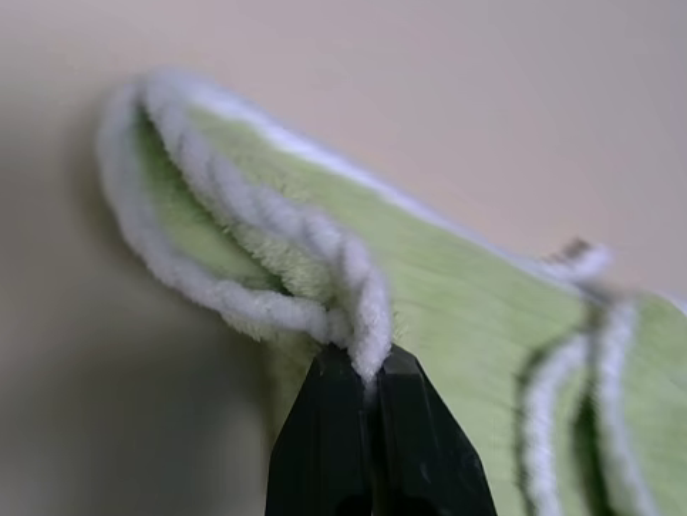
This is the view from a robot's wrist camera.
Determine whether point column 293, row 223 or point column 663, row 232 is closer to the camera. -> point column 293, row 223
Determine whether point column 286, row 461 or point column 263, row 169 is closer to the camera. -> point column 286, row 461
Determine whether point column 677, row 447 or point column 248, row 232 is closer to the camera. -> point column 248, row 232
Where along the depth axis is point column 417, row 405, counting from the camera? -> 3.6 inches
Find the distance between point column 263, row 169 and point column 663, row 232. -> 10.1 inches
